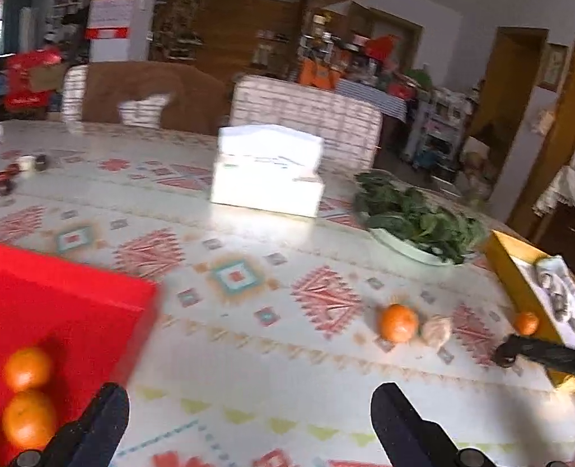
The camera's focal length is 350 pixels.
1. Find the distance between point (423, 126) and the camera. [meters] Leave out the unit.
3.69
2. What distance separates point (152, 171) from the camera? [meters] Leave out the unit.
0.49
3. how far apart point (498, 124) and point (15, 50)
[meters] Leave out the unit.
6.80
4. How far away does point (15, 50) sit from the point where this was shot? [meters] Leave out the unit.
3.74
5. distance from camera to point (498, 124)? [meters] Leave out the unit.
3.05
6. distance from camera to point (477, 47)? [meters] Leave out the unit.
3.52
